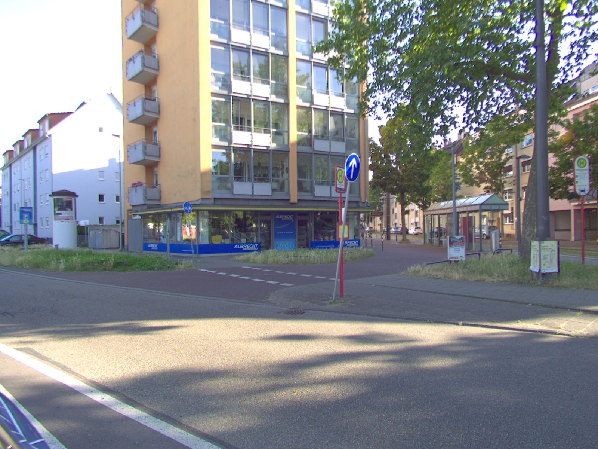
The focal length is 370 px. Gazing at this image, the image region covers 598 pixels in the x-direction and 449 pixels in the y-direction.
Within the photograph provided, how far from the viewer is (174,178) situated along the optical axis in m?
22.8

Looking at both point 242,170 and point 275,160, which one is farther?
point 242,170

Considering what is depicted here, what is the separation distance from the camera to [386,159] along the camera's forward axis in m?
32.5

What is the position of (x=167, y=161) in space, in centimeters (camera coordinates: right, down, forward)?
(-824, -385, 2347)

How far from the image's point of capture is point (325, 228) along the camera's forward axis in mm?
28722

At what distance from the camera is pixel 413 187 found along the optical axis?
30.9 m

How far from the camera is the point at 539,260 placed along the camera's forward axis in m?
10.3

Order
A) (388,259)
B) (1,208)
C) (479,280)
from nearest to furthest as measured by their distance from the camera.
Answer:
(479,280), (388,259), (1,208)

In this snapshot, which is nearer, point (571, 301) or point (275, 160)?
point (571, 301)

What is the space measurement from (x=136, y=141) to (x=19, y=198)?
4082 cm

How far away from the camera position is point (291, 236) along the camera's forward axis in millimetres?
23458

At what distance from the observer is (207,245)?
834 inches

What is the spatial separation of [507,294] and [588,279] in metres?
3.08

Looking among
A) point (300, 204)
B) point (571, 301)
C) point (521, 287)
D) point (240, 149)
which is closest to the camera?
point (571, 301)

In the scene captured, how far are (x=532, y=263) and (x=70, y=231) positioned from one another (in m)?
26.2

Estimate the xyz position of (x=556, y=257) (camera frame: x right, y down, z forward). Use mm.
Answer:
(7093, 872, 10212)

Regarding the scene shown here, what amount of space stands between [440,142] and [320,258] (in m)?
7.37

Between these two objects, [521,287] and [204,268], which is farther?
[204,268]

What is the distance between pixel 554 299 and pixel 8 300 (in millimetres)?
12418

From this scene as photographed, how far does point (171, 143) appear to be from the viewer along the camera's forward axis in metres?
23.1

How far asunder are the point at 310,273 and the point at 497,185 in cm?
3910

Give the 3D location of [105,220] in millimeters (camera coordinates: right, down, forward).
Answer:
(-23996, -443, 46352)

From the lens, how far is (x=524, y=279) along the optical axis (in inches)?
424
